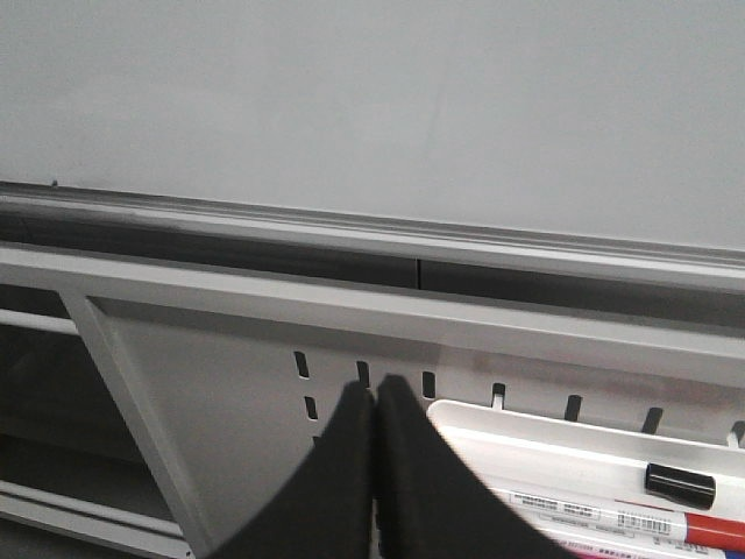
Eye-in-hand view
(1) If the goal is to get the white tray at (582, 467) nearer the photo's vertical midline, should I tap its right or left side?
Solution: right
(2) If air were blown at the black cap at (681, 485) from the photo's middle outward, which way would the black cap at (681, 485) be pushed, right or left?
Solution: right
